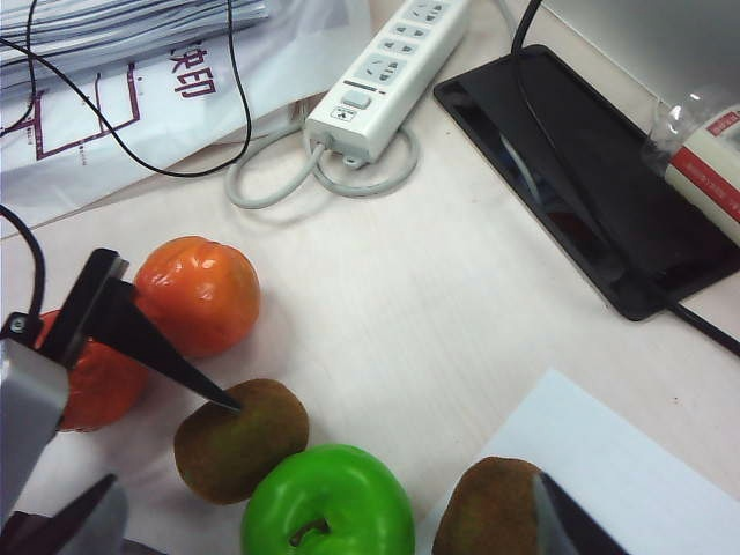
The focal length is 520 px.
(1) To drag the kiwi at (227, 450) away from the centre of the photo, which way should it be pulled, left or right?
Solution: left
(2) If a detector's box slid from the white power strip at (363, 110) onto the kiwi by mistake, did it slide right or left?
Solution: left
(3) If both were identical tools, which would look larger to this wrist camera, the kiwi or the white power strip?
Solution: the kiwi
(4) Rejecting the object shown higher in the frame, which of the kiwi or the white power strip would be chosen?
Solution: the kiwi
